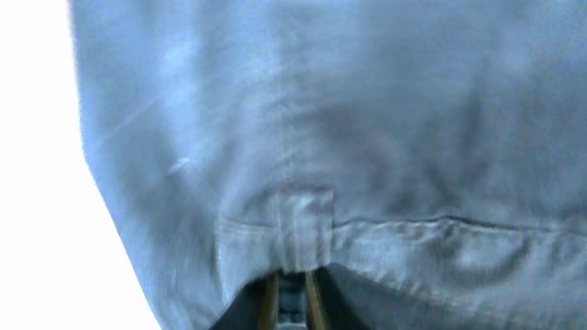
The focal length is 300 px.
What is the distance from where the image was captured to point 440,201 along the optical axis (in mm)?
116

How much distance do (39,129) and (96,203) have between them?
2.9 cm

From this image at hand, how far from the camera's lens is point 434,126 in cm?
10.9

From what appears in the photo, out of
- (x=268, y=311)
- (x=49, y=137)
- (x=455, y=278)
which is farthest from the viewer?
(x=455, y=278)

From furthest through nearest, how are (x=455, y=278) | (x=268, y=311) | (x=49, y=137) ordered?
(x=455, y=278)
(x=49, y=137)
(x=268, y=311)

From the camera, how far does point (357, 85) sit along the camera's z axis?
104mm

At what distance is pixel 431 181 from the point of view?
0.375 ft

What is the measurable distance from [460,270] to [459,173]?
0.129ft

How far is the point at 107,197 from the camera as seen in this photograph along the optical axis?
0.102 meters

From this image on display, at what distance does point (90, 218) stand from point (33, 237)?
0.072 feet

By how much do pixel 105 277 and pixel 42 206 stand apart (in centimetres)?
3.3

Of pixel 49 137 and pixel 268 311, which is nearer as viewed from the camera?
pixel 268 311

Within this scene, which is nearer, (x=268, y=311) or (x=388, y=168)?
(x=268, y=311)

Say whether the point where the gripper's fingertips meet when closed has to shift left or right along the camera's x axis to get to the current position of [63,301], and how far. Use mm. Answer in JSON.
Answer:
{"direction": "left", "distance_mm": 84}

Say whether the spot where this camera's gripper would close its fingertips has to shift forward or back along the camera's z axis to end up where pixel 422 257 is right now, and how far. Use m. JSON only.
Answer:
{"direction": "forward", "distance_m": 0.022}

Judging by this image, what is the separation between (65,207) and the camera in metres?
0.101

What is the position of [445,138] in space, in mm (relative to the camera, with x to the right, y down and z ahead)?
(56, -10, 110)

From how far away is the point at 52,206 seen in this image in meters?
0.101

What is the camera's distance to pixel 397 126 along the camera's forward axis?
0.356ft

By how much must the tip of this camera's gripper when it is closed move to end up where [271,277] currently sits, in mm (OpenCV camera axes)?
(-5, -4, -17)

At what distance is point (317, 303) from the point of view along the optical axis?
0.211ft

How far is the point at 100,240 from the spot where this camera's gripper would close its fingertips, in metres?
0.068

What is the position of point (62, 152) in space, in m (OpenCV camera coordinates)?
(-0.076, -0.004, 0.097)

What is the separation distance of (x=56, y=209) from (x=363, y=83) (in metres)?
0.115

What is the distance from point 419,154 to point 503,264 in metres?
0.057

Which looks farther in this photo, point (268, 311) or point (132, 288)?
point (132, 288)

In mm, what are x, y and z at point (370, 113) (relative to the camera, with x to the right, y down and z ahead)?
(27, -19, 107)
